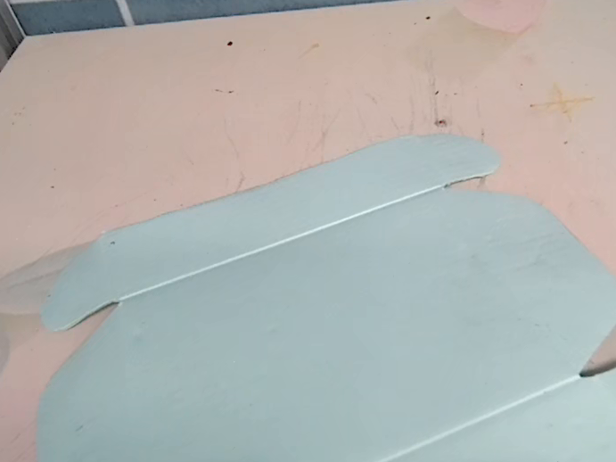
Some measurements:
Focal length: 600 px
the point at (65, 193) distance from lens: 315 mm
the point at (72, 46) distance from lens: 423 mm
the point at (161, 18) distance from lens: 465 mm
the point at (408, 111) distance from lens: 314 mm
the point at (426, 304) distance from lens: 228 mm
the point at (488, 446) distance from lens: 185 mm
